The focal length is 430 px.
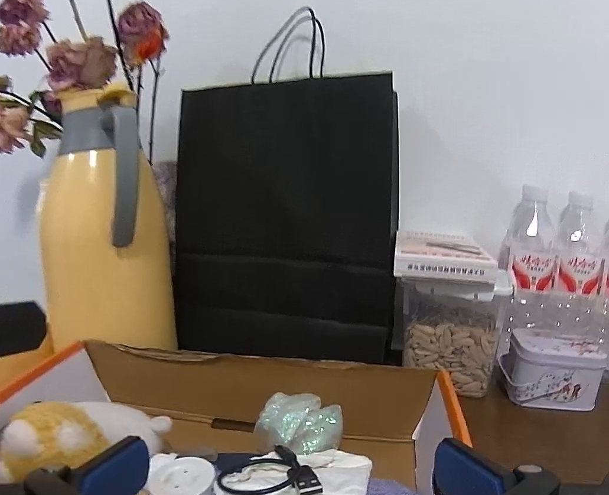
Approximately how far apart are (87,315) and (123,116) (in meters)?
0.189

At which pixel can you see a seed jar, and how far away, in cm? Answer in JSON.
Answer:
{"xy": [452, 342], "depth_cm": 41.9}

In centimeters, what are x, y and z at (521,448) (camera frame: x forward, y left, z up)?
(32.2, -19.4, -16.7)

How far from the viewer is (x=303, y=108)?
1.490 feet

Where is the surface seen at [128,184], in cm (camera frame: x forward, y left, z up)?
(34.9, 14.7, 5.8)

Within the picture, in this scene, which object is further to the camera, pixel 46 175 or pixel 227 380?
pixel 46 175

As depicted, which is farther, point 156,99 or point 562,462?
point 156,99

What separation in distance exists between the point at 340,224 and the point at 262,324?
14.6 centimetres

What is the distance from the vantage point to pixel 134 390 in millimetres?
373

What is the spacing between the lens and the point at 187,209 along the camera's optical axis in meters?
0.507

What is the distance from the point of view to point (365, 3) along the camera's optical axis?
520mm

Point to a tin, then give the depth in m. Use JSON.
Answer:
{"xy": [553, 375], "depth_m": 0.384}

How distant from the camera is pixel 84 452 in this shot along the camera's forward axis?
0.183 meters

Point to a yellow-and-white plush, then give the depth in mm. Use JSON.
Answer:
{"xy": [57, 431], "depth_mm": 182}

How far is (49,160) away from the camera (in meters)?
0.695

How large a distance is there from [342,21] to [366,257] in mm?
328

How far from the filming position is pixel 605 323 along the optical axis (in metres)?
0.438

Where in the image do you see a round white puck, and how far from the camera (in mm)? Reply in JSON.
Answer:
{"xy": [182, 479], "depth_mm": 214}

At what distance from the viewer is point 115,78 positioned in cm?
47.9

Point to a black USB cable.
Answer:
(287, 478)

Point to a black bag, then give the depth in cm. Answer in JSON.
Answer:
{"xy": [287, 207], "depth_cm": 47.2}

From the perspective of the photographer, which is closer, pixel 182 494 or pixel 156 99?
pixel 182 494

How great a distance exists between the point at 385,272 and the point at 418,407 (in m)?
0.152
